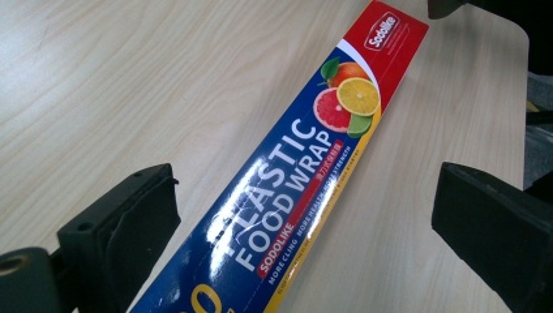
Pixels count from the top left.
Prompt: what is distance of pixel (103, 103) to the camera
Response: About 21 centimetres.

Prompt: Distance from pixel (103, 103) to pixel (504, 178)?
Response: About 32 centimetres.

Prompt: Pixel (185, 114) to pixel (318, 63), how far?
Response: About 13 centimetres.

